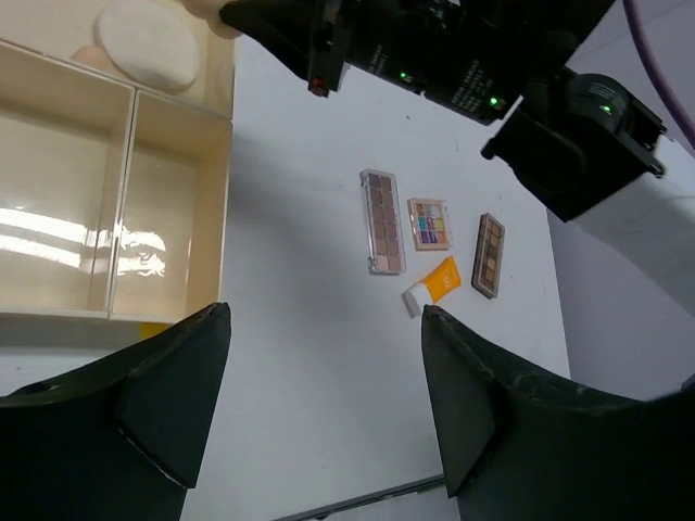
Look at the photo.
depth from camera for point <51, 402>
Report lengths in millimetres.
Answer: 63
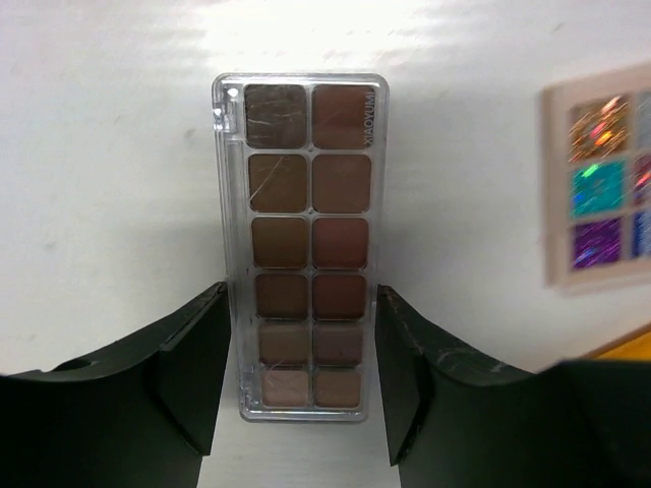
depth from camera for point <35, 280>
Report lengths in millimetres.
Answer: 152
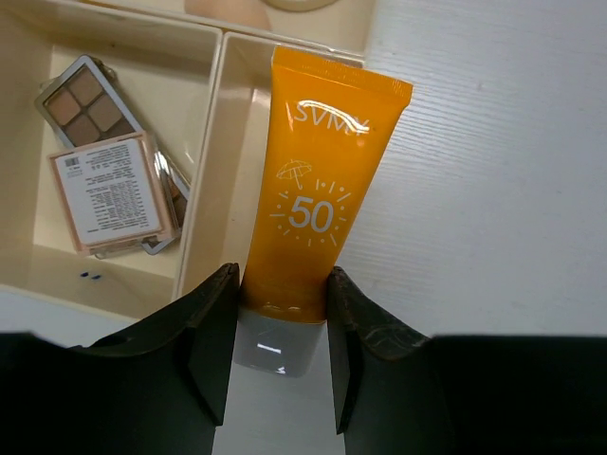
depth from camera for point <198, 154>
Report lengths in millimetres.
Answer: 197
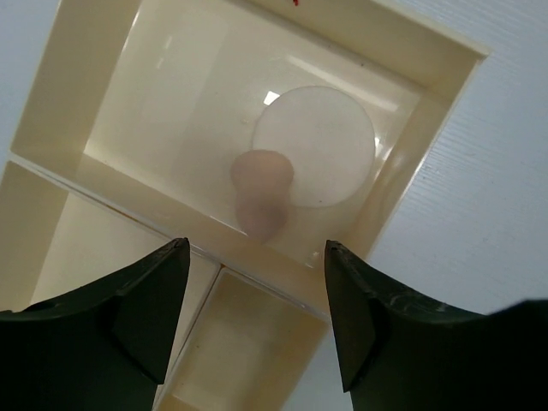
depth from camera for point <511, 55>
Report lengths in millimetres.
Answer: 232
